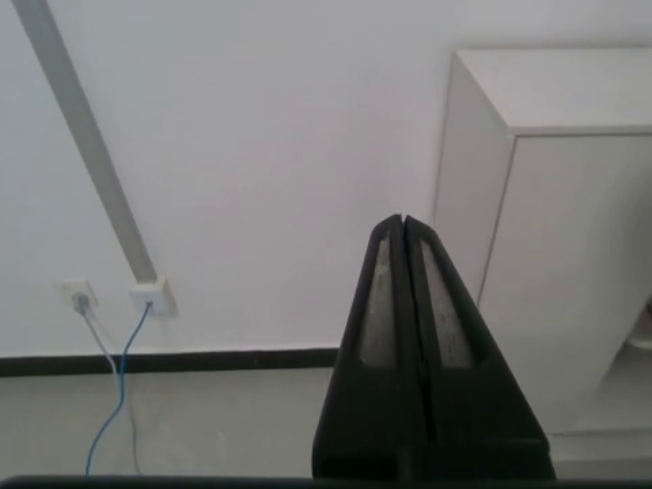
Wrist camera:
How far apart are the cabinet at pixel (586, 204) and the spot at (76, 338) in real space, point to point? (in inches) 40.6in.
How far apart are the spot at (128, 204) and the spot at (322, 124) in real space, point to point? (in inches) 14.3in.
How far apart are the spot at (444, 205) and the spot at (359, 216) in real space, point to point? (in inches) 6.5in.
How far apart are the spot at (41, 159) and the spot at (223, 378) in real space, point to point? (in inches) 23.0in.
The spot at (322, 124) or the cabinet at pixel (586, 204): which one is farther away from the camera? The spot at (322, 124).
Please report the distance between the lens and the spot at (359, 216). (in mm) 798mm.
